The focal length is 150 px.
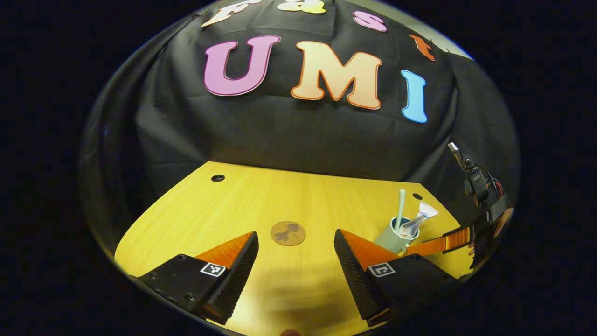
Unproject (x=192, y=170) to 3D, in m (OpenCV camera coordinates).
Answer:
(-0.520, -0.001, 0.605)

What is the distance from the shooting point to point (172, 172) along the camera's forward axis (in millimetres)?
559

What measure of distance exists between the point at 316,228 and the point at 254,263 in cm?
18.5

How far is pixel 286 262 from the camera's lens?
0.825 ft

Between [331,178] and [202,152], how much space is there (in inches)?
23.80

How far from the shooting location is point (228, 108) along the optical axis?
1.621 ft

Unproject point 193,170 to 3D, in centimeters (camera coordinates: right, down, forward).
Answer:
(-51.8, 0.1, 60.6)

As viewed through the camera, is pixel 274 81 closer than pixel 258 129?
Yes

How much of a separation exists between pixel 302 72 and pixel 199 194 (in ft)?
1.981

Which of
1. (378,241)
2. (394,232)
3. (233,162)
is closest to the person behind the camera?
(394,232)

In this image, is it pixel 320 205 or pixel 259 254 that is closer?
pixel 259 254

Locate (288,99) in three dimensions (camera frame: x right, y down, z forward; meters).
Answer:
(-0.037, -0.294, 0.491)

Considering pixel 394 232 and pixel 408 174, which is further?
pixel 408 174

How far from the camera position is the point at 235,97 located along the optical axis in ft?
1.552

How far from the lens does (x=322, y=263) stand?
0.839ft

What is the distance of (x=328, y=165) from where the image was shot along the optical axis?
63.0cm

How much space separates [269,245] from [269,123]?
467 millimetres

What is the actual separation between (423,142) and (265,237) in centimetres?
85.4

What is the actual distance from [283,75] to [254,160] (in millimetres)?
407

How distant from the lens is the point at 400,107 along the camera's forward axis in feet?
1.599

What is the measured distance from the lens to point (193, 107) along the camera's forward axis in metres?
0.471

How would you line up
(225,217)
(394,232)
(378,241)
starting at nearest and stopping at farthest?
1. (394,232)
2. (378,241)
3. (225,217)

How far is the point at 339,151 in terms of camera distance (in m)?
0.598
